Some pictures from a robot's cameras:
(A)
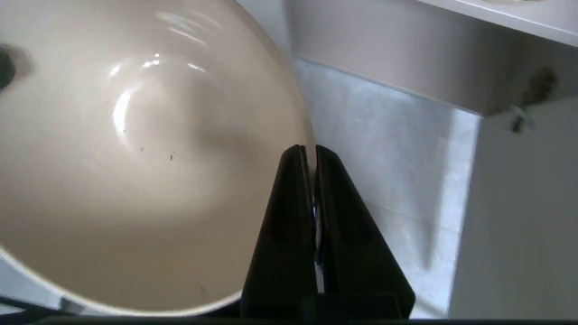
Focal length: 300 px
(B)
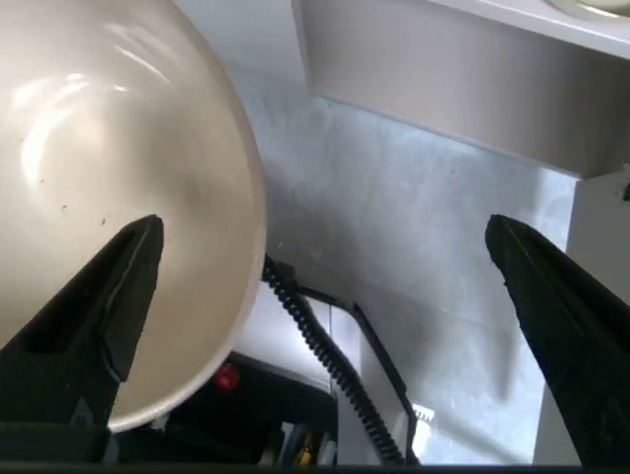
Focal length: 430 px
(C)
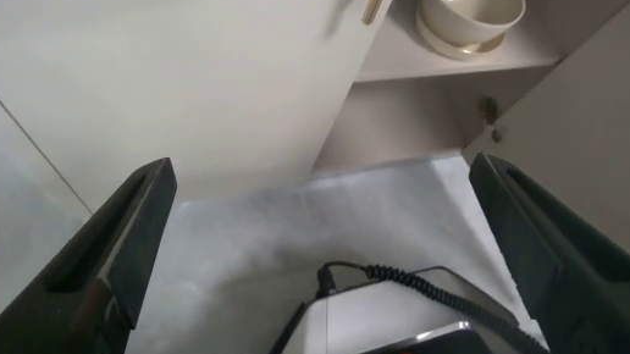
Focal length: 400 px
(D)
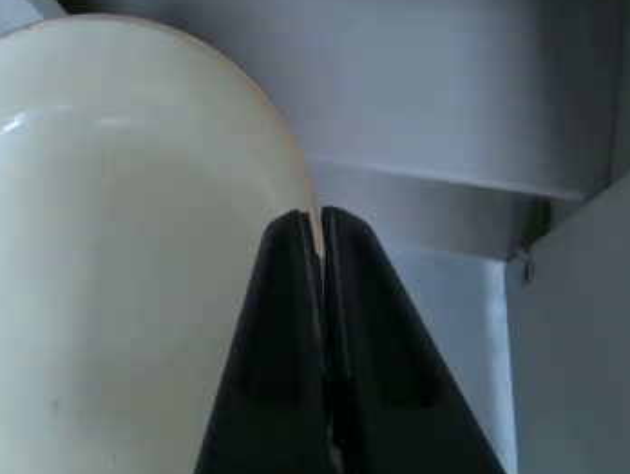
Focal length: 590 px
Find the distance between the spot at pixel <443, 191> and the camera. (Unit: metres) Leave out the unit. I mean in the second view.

0.713

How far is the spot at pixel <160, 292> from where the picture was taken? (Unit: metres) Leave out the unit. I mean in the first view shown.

0.143

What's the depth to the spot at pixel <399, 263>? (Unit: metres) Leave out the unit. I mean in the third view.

0.886

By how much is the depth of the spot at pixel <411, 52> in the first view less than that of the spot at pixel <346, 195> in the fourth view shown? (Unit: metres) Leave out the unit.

0.275

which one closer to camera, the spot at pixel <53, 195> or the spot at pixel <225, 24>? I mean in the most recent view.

spot at pixel <53, 195>

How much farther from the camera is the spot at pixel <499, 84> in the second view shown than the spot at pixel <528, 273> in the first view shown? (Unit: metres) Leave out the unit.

0.202

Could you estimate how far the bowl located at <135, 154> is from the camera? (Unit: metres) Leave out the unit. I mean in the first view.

0.175

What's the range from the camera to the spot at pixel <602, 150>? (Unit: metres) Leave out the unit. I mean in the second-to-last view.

0.648

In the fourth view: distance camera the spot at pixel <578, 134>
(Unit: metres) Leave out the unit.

0.534

